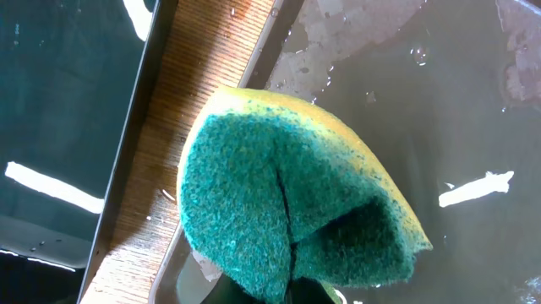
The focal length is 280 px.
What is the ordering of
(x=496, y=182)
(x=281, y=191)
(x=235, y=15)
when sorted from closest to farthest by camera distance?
(x=281, y=191) < (x=235, y=15) < (x=496, y=182)

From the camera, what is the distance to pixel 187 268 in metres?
0.18

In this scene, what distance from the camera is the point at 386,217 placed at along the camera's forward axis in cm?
6.8

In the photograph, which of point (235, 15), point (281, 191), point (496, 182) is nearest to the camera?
point (281, 191)

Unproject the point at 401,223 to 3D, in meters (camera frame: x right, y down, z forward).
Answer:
(0.032, 0.018, 0.068)

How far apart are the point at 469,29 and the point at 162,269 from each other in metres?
0.23

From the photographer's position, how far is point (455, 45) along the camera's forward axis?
15.2cm

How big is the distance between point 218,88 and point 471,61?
0.14m

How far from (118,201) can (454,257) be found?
8.74 inches

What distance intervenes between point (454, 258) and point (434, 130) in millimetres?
93

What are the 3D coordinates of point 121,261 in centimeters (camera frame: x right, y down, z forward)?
(-9.8, 7.1, 17.8)

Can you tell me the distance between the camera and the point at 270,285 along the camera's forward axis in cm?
6.7

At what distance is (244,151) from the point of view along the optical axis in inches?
2.59

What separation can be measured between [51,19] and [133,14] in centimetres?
4.2

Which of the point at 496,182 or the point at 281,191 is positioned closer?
the point at 281,191

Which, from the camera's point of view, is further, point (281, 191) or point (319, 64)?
point (319, 64)

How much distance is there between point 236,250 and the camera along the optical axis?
2.66 inches

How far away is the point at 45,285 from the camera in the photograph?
6.38 inches

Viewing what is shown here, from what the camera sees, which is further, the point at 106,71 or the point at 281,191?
the point at 106,71

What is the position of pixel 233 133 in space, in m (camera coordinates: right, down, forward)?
(-0.009, -0.005, 0.065)

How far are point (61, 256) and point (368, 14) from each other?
234 mm

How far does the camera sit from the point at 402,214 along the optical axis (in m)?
0.07

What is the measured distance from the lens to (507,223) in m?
0.18
